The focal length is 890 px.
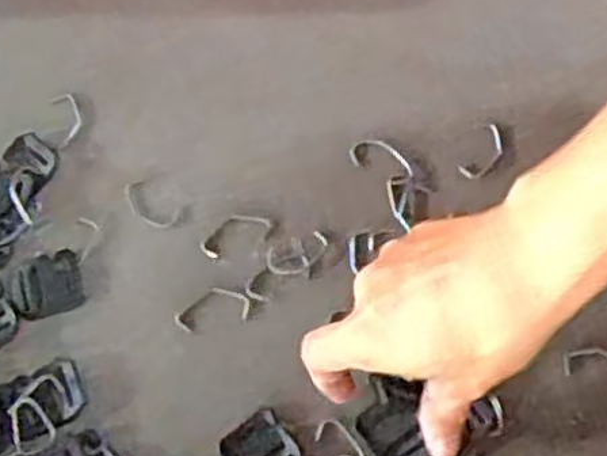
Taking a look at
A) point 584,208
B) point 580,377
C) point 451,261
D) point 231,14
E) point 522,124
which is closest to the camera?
point 584,208

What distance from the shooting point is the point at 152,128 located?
1.596ft

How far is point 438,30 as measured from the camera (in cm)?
49.2

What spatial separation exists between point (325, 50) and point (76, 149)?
0.14 metres

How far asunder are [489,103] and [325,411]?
0.18 m

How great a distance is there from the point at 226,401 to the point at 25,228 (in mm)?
138

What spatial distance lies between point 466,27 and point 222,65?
0.446 ft

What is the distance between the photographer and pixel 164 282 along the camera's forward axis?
0.45 m

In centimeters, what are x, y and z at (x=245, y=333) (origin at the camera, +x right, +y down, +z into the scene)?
(-2.8, 5.1, 43.8)

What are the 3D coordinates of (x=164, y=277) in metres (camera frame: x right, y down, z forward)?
(-0.070, 0.025, 0.452)

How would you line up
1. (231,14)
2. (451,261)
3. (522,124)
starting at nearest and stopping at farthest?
(451,261)
(522,124)
(231,14)

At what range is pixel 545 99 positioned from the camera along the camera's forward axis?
18.16 inches

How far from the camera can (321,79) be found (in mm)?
485

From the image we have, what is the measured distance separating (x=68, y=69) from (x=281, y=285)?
0.586 feet

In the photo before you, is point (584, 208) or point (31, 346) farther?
point (31, 346)

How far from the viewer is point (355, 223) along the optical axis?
451 millimetres

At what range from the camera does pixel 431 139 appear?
1.517 feet

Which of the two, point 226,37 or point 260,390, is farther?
point 226,37

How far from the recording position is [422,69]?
481 millimetres

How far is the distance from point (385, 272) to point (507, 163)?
0.13 meters

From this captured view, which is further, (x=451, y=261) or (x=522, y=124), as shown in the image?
(x=522, y=124)

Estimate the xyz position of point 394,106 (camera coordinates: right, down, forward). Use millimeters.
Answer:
(49, -64, 473)

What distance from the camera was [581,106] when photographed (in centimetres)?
45.5
